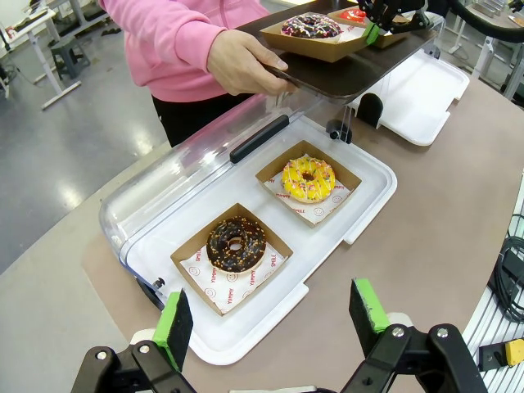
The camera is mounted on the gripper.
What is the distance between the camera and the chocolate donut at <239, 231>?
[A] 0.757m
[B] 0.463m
[B]

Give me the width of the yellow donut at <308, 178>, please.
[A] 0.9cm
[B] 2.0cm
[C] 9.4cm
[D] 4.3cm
[C]

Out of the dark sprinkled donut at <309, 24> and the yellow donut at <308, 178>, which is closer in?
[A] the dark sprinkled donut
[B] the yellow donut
[A]

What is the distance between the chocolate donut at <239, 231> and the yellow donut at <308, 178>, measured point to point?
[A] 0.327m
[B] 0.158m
[B]

